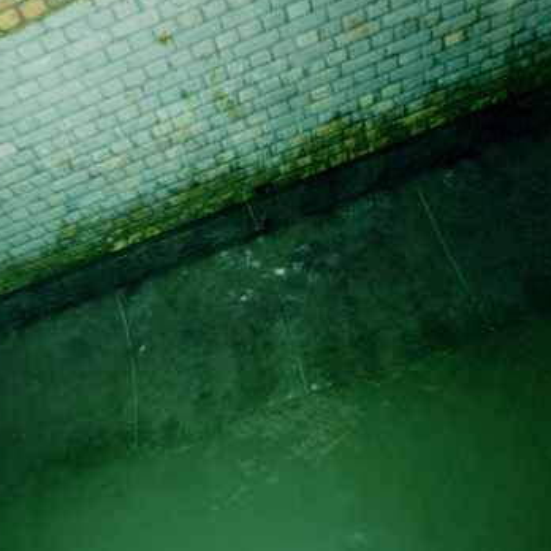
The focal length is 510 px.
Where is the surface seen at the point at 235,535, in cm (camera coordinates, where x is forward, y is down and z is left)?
(298, 157, 24)

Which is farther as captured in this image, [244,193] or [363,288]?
[244,193]

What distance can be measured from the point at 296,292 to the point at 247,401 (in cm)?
90

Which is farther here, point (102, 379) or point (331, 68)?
point (102, 379)

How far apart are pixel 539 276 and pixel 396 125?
1466mm

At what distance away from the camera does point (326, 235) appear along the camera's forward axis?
12.9 feet

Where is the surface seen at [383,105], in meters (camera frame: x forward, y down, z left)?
(3.66, -1.20, -0.78)

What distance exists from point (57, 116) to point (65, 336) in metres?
1.76

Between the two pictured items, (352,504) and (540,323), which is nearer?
(352,504)

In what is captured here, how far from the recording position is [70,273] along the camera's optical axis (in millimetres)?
4112

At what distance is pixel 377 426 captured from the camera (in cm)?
316

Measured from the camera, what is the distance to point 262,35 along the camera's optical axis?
320 centimetres

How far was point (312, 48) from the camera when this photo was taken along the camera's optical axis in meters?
3.31

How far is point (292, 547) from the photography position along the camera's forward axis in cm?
283

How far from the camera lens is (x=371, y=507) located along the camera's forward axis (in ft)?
9.32

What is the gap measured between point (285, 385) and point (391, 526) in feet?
3.59

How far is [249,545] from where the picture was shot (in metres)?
2.91

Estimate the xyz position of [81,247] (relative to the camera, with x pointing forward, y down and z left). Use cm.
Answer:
(404, -21, 154)

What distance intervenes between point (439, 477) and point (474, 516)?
27 cm

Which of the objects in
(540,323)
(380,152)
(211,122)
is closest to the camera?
(540,323)

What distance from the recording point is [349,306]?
144 inches

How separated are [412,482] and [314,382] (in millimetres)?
871

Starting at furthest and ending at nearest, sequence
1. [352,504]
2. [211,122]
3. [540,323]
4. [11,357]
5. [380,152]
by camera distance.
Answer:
[11,357] > [380,152] > [211,122] > [540,323] > [352,504]
